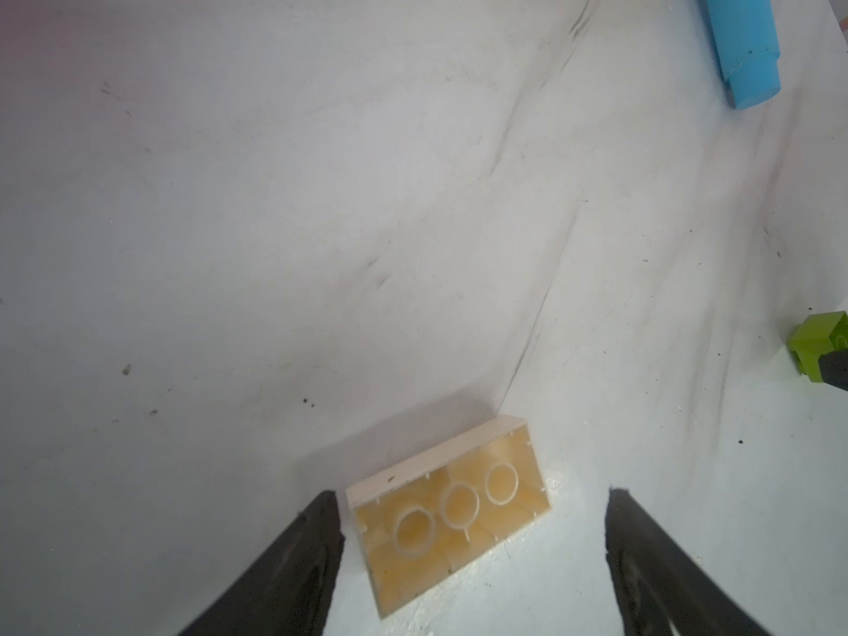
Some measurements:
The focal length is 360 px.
To bring the tool in line with the blue cylinder near (742, 23), nudge it right.
Relative to the end effector, the lime green cube near (824, 334) falls on the right.
The axial distance from the jaws to the blue cylinder near (742, 23) is 23 cm.
In the pointing direction, the distance still to close between the jaws and the lime green cube near (824, 334) is 13 cm.
The gripper, to aim squarely at the blue cylinder near (742, 23), must move in the image up.
